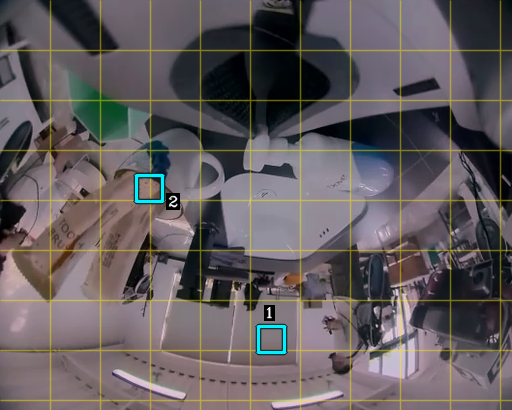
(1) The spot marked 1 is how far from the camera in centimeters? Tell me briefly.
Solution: Its depth is about 274.7 cm.
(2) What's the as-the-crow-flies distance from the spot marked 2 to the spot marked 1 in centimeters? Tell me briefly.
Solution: Looks like 421.8 cm.
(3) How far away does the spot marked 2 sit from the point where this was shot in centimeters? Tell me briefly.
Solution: 12.2 cm or so.
